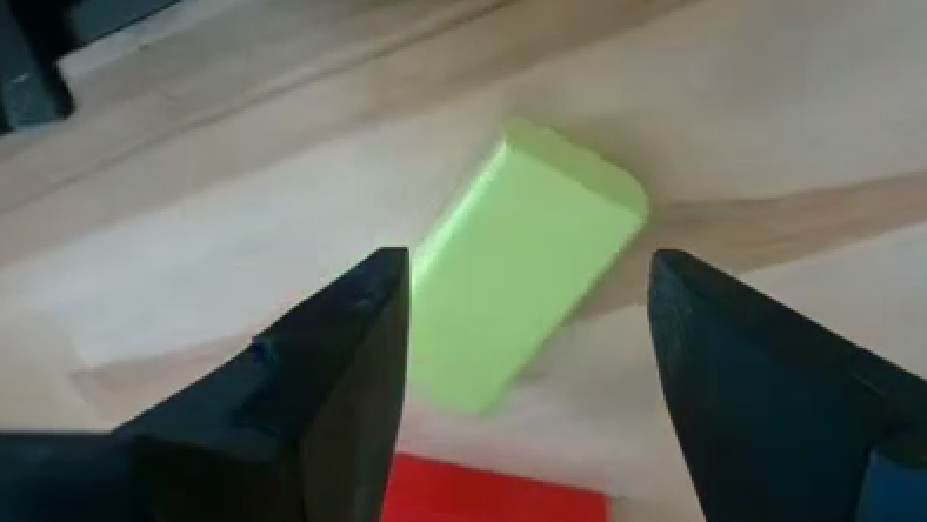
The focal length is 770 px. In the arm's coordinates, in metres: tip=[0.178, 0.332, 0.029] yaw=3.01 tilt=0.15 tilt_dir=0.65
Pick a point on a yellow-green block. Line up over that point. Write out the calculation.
Yellow-green block: at (523, 264)
Where the gripper would land: (547, 202)
Error right in the picture: about -0.003 m
Error up in the picture: about -0.013 m
Picture right, in the arm's axes = (cos(yaw), sin(yaw)) = (cos(3.01), sin(3.01)) = (-0.991, 0.131)
Picture up, in the arm's axes = (-sin(yaw), cos(yaw)) = (-0.131, -0.991)
Move = error right * picture right + error up * picture up = -0.003 * (-0.991, 0.131) + (-0.013) * (-0.131, -0.991) = (0.005, 0.012) m
Goal = tip + move = (0.178, 0.332) + (0.005, 0.012) = (0.183, 0.344) m
Distance to move = sqrt(0.005^2 + 0.012^2) = 0.013 m
Lined up before the move (within 0.02 m)? 0.013 < 0.02, so yes
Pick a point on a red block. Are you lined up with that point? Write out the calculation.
Red block: at (492, 513)
Where the gripper would land: (547, 202)
Error right in the picture: about -0.009 m
Error up in the picture: about -0.089 m
Picture right, in the arm's axes = (cos(yaw), sin(yaw)) = (cos(3.01), sin(3.01)) = (-0.991, 0.131)
Picture up, in the arm's axes = (-sin(yaw), cos(yaw)) = (-0.131, -0.991)
Move = error right * picture right + error up * picture up = -0.009 * (-0.991, 0.131) + (-0.089) * (-0.131, -0.991) = (0.021, 0.087) m
Goal = tip + move = (0.178, 0.332) + (0.021, 0.087) = (0.199, 0.419) m
Distance to move = sqrt(0.021^2 + 0.087^2) = 0.089 m
Lined up (within 0.02 m)? 0.089 >= 0.02, so no
